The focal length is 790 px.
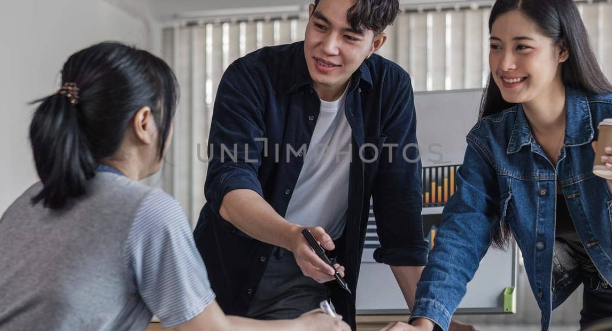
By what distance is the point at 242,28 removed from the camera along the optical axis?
17.6 ft

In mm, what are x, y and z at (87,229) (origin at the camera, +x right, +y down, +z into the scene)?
(-321, 94, 1175)

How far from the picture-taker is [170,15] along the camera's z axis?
545 cm

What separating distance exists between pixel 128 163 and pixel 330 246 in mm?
460

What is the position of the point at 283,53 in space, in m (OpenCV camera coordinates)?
(-0.06, -0.30, 2.11)

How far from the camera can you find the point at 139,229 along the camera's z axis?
116 centimetres

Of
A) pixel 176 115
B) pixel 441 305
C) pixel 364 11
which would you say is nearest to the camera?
pixel 441 305

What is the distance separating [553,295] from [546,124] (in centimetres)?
39

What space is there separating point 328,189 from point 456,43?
3149 millimetres

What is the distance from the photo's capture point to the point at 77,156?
123 centimetres

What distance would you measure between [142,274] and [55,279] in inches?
4.8

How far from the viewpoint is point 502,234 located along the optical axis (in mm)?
1810

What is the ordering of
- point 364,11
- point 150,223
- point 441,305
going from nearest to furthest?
point 150,223 → point 441,305 → point 364,11

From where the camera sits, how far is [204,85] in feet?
17.8

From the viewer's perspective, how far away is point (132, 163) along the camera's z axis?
1337mm

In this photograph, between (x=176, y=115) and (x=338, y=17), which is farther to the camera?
(x=176, y=115)

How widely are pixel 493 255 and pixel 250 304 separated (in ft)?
4.41

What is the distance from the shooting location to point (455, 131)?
10.5ft

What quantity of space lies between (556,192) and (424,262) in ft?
1.72

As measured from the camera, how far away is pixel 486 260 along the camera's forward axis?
3.03 meters

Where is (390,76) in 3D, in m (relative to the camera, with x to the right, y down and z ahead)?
(0.22, -0.24, 2.09)

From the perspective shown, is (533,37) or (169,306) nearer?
(169,306)

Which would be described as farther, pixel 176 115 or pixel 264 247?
pixel 176 115
